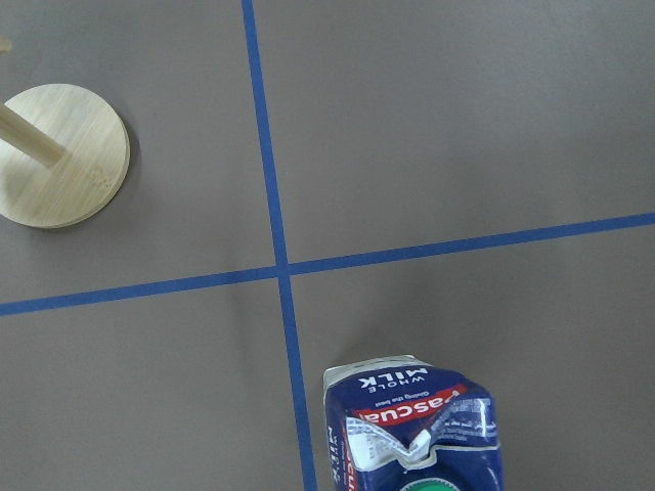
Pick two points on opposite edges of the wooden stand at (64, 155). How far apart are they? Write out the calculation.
Real size ~ 12.5 cm
Edge pixels: (64, 84), (64, 225)
Size in the image = 225 - 84 = 141 px
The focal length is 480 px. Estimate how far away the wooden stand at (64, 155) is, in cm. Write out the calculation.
Distance from the camera = focal length * real size / size in the image = 480 * 12.5 / 141 = 42.6 cm
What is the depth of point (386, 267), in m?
0.400
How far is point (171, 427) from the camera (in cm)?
37.7
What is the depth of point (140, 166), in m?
0.413
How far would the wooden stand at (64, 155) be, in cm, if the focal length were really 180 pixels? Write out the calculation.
Distance from the camera = focal length * real size / size in the image = 180 * 12.5 / 141 = 16.0 cm
